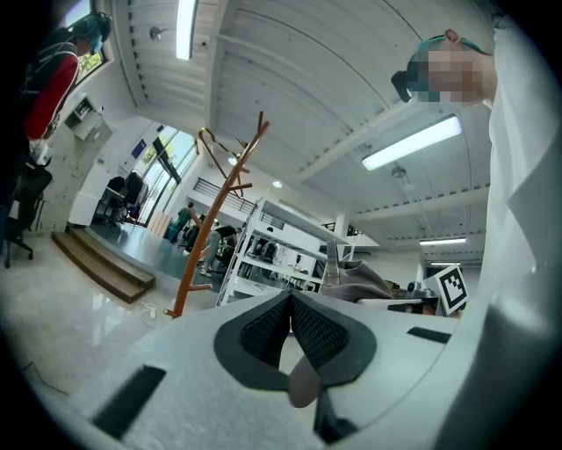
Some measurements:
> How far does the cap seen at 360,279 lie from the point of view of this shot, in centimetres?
21 centimetres.
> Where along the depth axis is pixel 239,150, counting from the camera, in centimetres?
219 centimetres.
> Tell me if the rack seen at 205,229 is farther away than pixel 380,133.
No.
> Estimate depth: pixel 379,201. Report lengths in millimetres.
2687 millimetres.
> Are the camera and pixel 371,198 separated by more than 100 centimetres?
Yes.
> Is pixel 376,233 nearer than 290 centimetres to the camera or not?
No.
